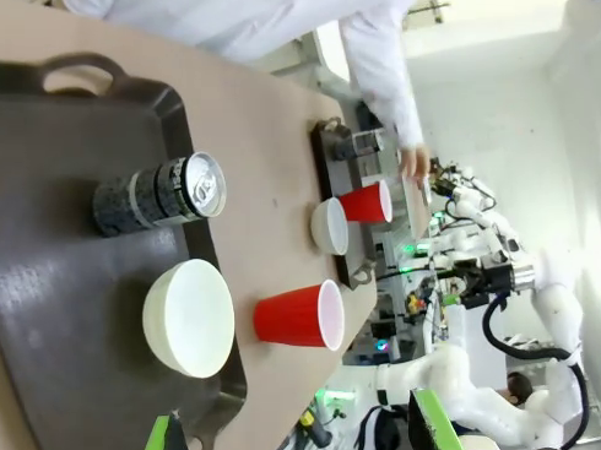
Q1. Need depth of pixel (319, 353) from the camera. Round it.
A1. Along the camera's viewing axis, pixel (319, 353) is 77 centimetres out.

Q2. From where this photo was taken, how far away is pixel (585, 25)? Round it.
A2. In this image, the depth of pixel (585, 25) is roughly 295 centimetres.

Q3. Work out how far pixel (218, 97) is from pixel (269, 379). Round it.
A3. The segment joining pixel (218, 97) and pixel (269, 379) has a length of 41 centimetres.

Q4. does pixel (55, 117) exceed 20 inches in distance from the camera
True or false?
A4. false

